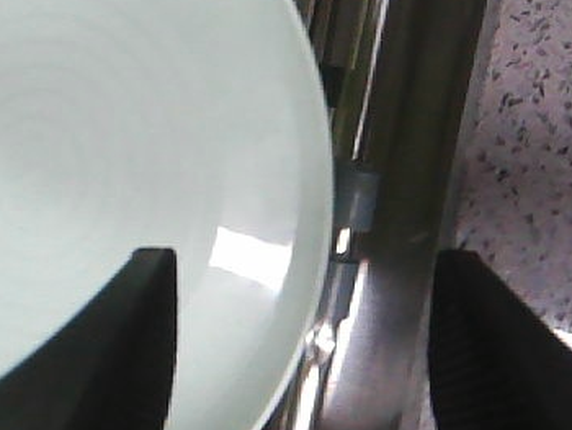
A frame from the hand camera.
How far is the plate located at column 54, row 74 in front of your fingers, counting only the direction they point? -> Approximately 10.7cm.
What's the sideways correction so the jaws line up with the plate located at column 54, row 74? -> 6.8cm to the left.
